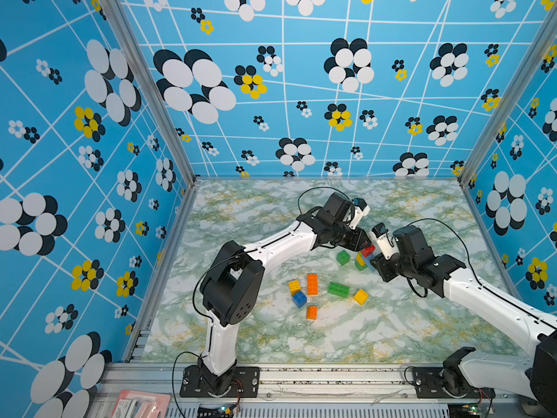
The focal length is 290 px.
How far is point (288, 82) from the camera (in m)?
0.953
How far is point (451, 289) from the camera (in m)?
0.563
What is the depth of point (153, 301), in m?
0.918
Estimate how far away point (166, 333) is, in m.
0.838
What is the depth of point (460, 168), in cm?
122.6
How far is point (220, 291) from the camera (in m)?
0.513
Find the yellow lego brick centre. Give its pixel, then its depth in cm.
(360, 297), 88.5 cm
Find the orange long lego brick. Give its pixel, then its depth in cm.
(312, 280), 92.3 cm
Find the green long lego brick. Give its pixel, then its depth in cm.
(334, 288), 90.1 cm
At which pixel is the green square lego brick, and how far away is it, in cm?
(343, 257), 95.4 cm
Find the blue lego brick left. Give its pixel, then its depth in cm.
(300, 299), 86.2 cm
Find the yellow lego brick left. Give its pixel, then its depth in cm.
(294, 286), 88.8 cm
